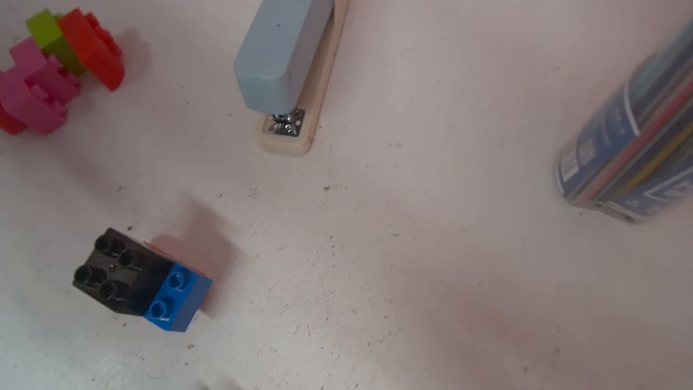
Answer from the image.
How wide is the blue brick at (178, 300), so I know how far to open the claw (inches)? approximately 0.9 in
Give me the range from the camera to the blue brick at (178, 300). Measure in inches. approximately 7.5 in
